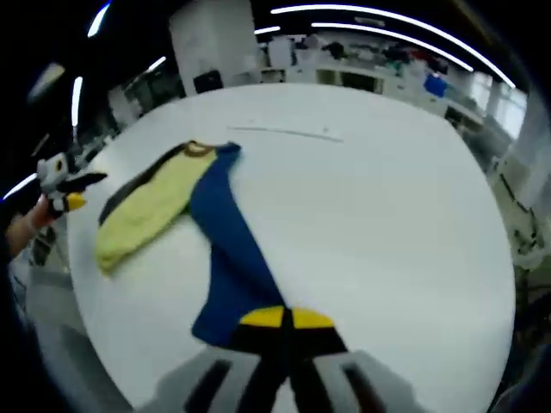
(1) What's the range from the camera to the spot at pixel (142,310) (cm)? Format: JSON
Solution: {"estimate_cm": 15.9}
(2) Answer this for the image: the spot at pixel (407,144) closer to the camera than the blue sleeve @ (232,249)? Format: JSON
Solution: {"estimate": false}
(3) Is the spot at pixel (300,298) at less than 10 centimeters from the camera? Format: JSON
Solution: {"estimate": false}
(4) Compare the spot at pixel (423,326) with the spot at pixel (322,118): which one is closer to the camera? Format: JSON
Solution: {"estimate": "spot at pixel (423,326)"}
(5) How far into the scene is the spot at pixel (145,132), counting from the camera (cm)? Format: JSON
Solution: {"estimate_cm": 65.2}
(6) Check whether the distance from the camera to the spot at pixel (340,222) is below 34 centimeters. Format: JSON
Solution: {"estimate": true}
